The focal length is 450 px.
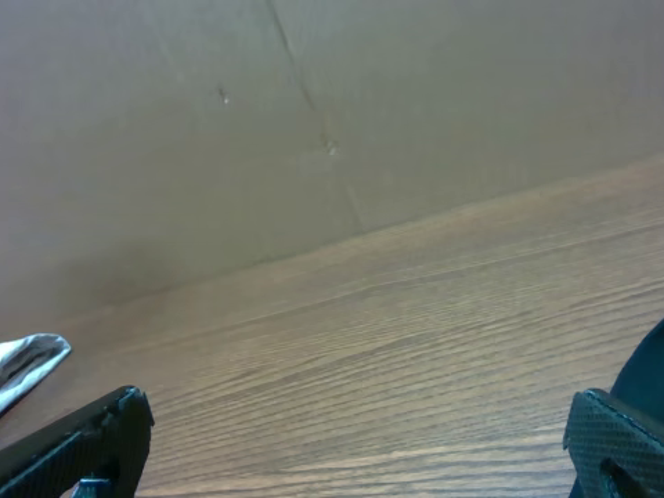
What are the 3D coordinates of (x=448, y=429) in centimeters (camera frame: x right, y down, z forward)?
(8.1, 12.4, 30.4)

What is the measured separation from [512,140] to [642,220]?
18.9cm

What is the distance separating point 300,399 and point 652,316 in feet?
0.937

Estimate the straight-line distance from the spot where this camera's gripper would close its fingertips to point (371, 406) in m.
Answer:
0.272

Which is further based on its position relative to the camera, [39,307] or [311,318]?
[39,307]

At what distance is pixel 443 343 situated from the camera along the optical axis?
381 mm

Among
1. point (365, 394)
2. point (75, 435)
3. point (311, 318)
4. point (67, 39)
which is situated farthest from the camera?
point (67, 39)

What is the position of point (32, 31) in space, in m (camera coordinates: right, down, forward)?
(-0.364, -0.266, 0.564)

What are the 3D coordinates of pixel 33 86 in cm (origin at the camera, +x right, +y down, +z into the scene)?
(-38.5, -21.1, 59.9)

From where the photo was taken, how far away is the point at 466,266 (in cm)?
47.4

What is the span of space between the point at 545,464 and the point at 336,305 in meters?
0.282

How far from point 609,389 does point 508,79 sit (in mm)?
382

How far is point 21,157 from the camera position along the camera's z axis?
652mm

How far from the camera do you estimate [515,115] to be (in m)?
0.542

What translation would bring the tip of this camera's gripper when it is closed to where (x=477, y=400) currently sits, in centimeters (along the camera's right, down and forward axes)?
(9.9, 7.4, 22.1)

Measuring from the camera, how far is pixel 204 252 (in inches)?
27.43

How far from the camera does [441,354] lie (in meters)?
0.371

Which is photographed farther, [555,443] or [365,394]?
[365,394]

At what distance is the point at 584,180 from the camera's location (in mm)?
543

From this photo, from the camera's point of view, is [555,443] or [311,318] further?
[311,318]

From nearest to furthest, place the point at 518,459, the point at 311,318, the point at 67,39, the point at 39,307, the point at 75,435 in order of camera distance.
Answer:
the point at 75,435 → the point at 518,459 → the point at 311,318 → the point at 67,39 → the point at 39,307

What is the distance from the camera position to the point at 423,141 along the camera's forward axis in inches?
22.57

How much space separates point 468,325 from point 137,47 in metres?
0.504

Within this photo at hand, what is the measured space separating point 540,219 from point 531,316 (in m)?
0.175

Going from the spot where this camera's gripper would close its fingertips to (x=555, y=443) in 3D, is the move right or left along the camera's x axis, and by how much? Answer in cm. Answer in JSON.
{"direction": "right", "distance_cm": 13.1}

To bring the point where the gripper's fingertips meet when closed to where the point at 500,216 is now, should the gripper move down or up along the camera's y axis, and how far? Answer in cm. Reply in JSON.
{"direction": "up", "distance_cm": 7.5}

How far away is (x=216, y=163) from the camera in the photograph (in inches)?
24.47
